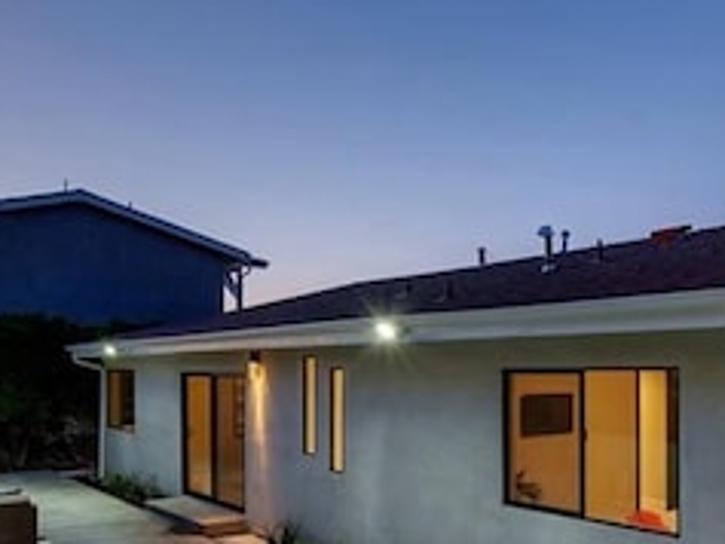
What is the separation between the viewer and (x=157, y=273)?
23.0 meters

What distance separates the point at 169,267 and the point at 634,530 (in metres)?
19.2

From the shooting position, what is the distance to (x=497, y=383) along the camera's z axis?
6925 mm

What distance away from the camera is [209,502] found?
1241 centimetres

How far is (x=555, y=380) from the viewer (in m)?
6.68

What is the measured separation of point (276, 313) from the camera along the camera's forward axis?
490 inches

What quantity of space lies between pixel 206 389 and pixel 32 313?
29.9 ft

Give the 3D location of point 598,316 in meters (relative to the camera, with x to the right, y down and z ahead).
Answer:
(1.59, 0.32, 5.41)

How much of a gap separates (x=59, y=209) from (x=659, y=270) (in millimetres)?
18062

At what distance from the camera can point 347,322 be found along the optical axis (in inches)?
318

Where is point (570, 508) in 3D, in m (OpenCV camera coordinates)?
(1.68, 1.92, 6.28)

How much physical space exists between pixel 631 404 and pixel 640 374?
40cm

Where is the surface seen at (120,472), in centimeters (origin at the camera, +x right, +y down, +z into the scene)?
(-449, 385, 1538)

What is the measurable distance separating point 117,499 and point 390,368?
7.80m

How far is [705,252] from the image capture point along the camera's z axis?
7533 mm

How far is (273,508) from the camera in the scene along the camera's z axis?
401 inches

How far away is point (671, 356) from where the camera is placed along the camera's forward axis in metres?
5.56
